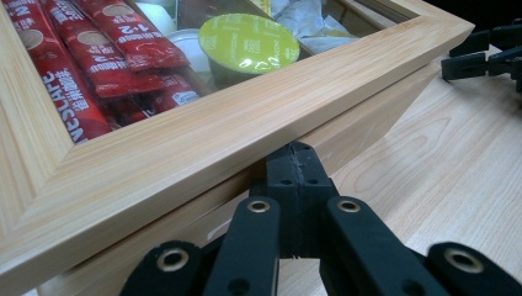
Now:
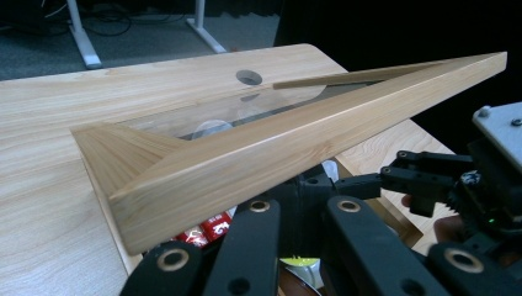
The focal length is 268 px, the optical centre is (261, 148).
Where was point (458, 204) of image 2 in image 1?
moved
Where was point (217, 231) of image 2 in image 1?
[124, 32]
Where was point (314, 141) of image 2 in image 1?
moved
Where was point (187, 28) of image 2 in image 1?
out of view
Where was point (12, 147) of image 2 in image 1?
out of view
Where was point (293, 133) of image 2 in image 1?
moved
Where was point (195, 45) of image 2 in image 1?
out of view
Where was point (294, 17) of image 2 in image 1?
out of view
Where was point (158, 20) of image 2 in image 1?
out of view
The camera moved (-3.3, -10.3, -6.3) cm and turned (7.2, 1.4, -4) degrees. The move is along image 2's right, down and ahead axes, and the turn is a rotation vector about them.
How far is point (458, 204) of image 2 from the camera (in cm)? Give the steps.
Same point in image 1: it moved, so can't triangulate
Depth by eye: about 18.6 cm
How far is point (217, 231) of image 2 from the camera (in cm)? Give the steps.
Same point in image 1: (124, 32)
Lens distortion: small
Without the rotation = (124, 32) rotated by (-7.2, -1.4, 4) degrees = (129, 60)
Parallax in y = 60 - 231 = -171 px
Pixels from centre = 60 - 148 = -88 px
Depth = (focal length * move down - pixels from centre * move ahead) / parallax = (268 * (-10.3) - (-88) * (-6.3)) / (-171) = (-2760.4 - 554.4) / (-171) = -3314.8 / (-171) = 19.4 cm
